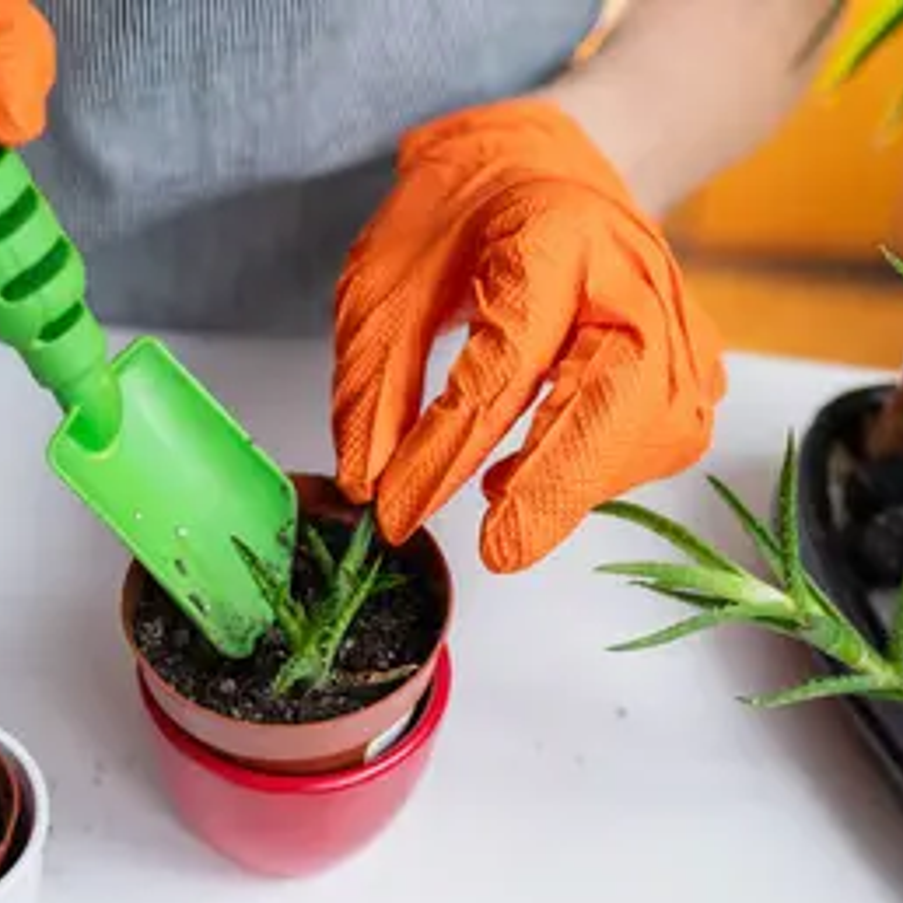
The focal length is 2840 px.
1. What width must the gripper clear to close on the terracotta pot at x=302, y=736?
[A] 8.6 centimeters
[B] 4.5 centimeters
A
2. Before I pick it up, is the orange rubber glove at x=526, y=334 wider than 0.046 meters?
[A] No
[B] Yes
B
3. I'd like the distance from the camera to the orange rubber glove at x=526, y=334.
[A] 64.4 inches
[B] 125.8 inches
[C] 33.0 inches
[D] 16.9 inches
C
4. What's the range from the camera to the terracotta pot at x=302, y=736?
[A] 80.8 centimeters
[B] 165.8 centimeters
A
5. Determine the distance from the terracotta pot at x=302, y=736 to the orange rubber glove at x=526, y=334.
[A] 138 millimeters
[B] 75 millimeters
A
